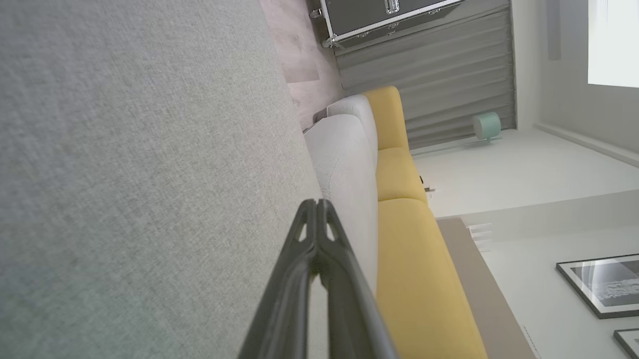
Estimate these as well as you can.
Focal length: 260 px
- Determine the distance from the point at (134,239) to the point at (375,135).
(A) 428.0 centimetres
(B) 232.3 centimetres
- B
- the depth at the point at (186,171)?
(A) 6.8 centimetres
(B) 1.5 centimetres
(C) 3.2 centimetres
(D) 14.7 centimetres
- D
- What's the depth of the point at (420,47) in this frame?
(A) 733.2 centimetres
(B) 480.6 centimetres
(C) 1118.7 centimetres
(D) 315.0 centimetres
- D
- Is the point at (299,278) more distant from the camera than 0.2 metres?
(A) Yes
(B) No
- B
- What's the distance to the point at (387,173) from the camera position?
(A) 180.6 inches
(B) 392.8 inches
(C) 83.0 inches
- C
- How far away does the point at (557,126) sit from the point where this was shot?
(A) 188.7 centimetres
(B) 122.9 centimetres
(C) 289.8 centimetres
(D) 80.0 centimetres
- C
